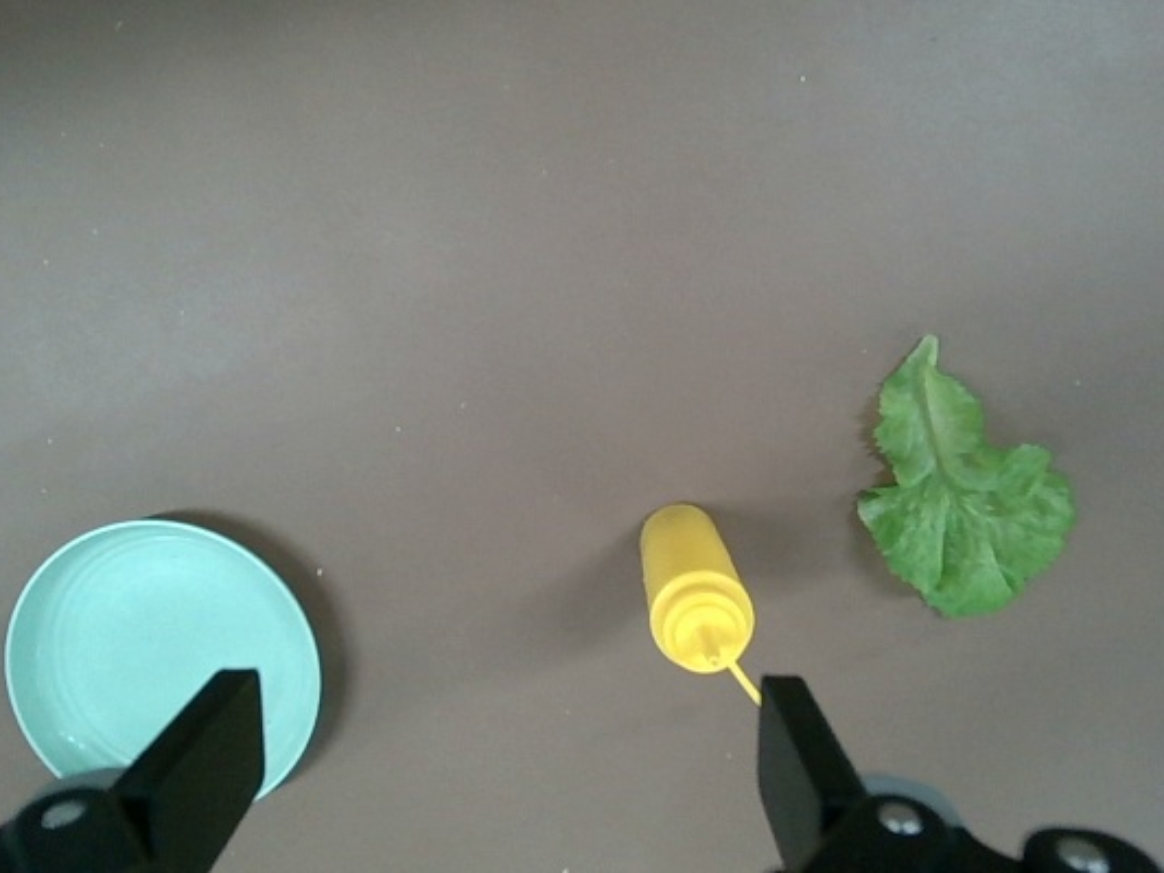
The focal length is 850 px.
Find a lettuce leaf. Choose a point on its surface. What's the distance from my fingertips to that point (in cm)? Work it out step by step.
Where the fingertips would meet: pixel (518, 694), depth ≈ 16.4 cm
Lettuce leaf: pixel (961, 506), depth ≈ 50.8 cm
Ahead = object depth − fingertip depth = 50.8 − 16.4 = 34.4 cm
Right of the fingertips ≈ 24.4 cm
Down from the fingertips ≈ 1.3 cm
Total distance = √(ahead² + right² + down²) = √(34.4² + 24.4² + 1.3²) = 42.2 cm
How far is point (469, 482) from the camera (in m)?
0.524
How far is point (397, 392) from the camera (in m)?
0.519
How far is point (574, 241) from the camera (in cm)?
50.4
